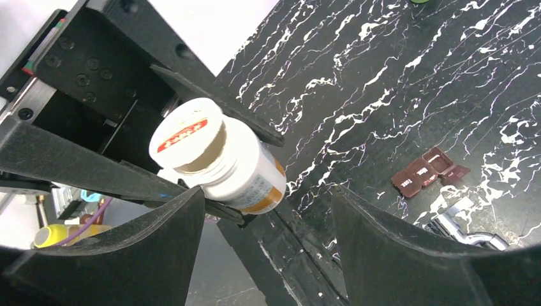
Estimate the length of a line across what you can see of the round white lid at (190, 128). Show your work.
Real span ≈ 3.9 cm
Endpoints: (158, 163), (214, 102)
Span in the image = sqrt((214 - 158)^2 + (163 - 102)^2) = 83 px
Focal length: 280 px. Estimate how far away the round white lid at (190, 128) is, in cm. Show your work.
Distance from the camera = focal length * real span / span in the image = 280 * 3.9 / 83 = 13.2 cm
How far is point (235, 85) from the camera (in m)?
0.693
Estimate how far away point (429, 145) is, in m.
0.445
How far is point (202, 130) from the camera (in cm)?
12.7
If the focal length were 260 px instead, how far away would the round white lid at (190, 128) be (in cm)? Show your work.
Distance from the camera = focal length * real span / span in the image = 260 * 3.9 / 83 = 12.2 cm
